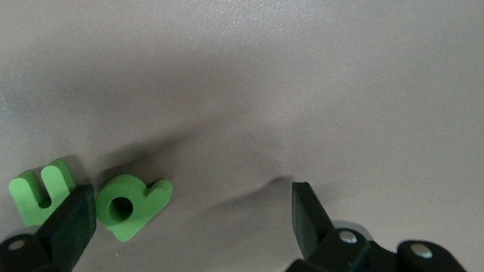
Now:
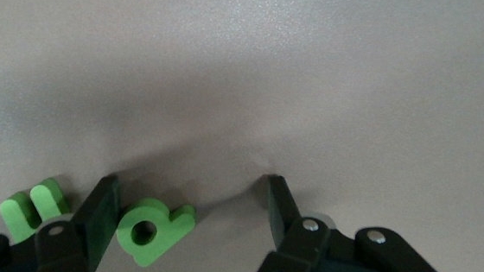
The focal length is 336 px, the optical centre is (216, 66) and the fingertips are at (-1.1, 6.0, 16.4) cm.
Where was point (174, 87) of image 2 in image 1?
[170, 74]
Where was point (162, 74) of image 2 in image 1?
[157, 61]
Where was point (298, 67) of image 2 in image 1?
[297, 49]
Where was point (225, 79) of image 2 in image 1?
[222, 64]
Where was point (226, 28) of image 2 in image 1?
[221, 13]
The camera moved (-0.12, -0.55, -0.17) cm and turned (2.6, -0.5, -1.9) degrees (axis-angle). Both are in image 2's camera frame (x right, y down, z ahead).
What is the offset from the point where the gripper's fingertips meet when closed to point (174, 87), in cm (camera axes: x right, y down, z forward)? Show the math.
Same point in image 1: (170, 74)
Lens distortion: too large to triangulate
Depth by eye ≈ 14.9 cm
Right of the camera = (x - centre x) × depth / focal length = (174 - 216) × 14.9 / 336 = -1.9 cm
Down from the camera = (y - centre y) × depth / focal length = (87 - 66) × 14.9 / 336 = 0.9 cm
From the fingertips = (right, down, depth) - fingertips = (-1.9, 0.9, 14.9) - (-1.1, 6.0, 16.4) = (-0.8, -5.1, -1.5) cm
Is that point where the fingertips would close? no
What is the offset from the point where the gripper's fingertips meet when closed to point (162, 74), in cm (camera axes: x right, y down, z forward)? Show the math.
Same point in image 1: (157, 61)
Lens distortion: small
Without the rotation = (157, 61) rotated by (-2.6, 0.5, 1.9) degrees = (160, 74)
Parallax in x = 160 - 162 = -2 px, too small to triangulate
Depth by eye ≈ 14.8 cm
Right of the camera = (x - centre x) × depth / focal length = (162 - 216) × 14.8 / 336 = -2.4 cm
Down from the camera = (y - centre y) × depth / focal length = (74 - 66) × 14.8 / 336 = 0.4 cm
From the fingertips = (right, down, depth) - fingertips = (-2.4, 0.4, 14.8) - (-1.1, 6.0, 16.4) = (-1.3, -5.6, -1.6) cm
Is that point where the fingertips would close? no
